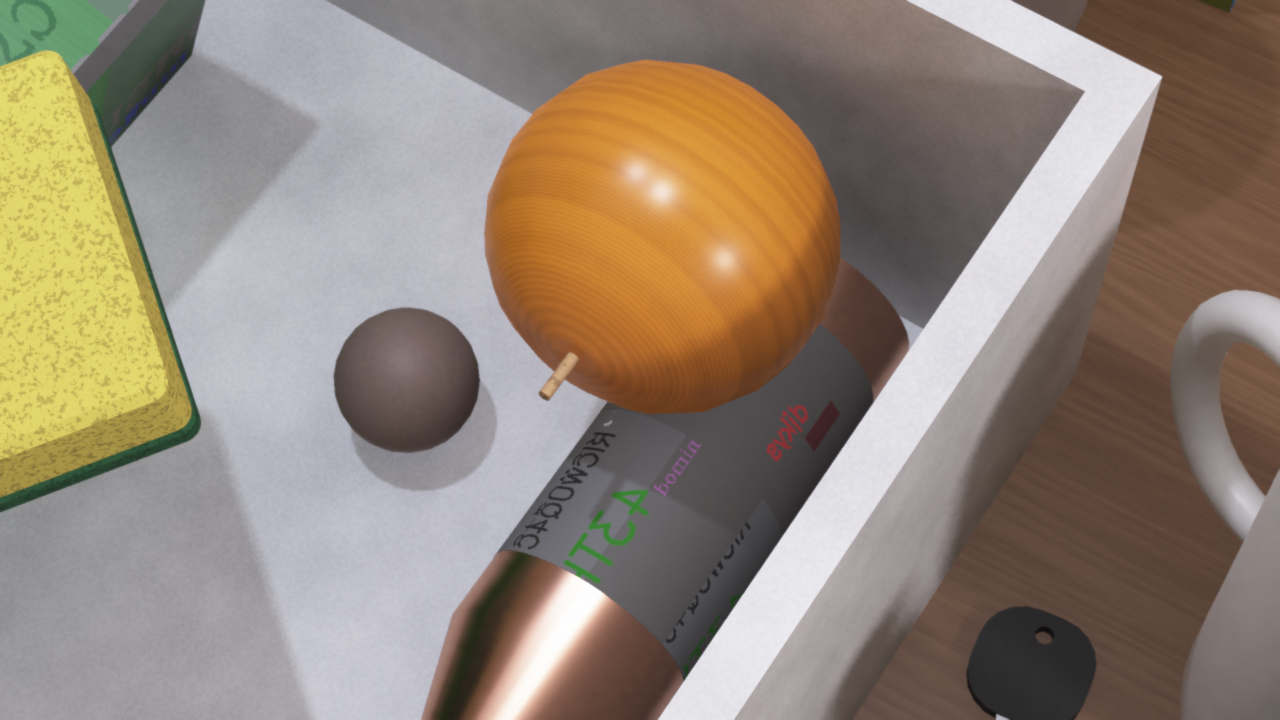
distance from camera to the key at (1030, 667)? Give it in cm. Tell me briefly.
It's 51.6 cm away.
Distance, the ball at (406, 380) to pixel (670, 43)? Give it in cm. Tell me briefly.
I get 9.1 cm.
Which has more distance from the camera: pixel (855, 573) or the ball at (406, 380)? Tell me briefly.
Probably the ball at (406, 380).
